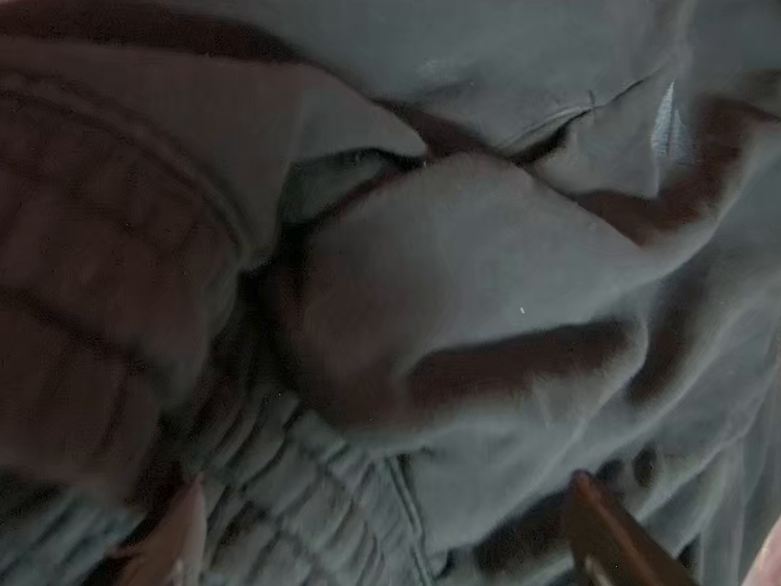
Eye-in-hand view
How far off are the gripper fingertips from the black cloth at pixel (x=475, y=105) in meters? Return JSON.
Answer: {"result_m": 0.104}
